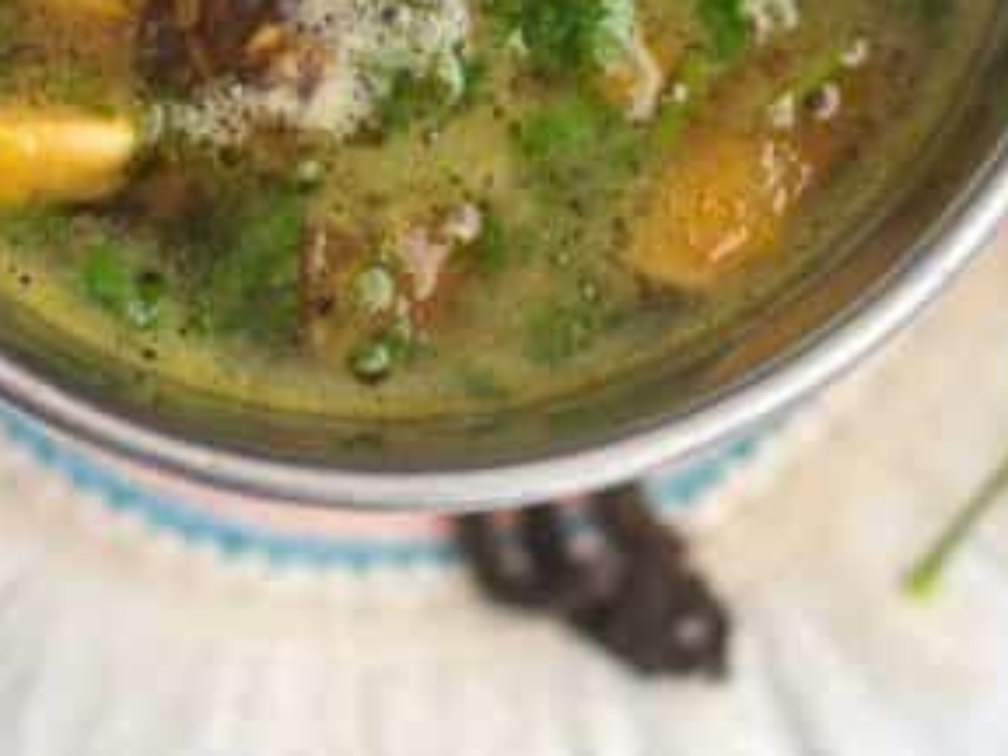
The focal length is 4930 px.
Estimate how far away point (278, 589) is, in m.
0.440
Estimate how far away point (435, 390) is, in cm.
39.3
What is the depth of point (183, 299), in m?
0.395
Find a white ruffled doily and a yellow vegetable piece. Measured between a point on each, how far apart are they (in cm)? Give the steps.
White ruffled doily: pixel (169, 607), depth: about 43.9 cm
Yellow vegetable piece: pixel (740, 176), depth: about 39.7 cm
Gap in the image plane: about 6.3 cm
Depth gap = 43.9 - 39.7 = 4.2 cm
Straight-line distance = sqrt(gap in the image plane^2 + depth gap^2) = sqrt(6.3^2 + 4.2^2) = 7.6 cm
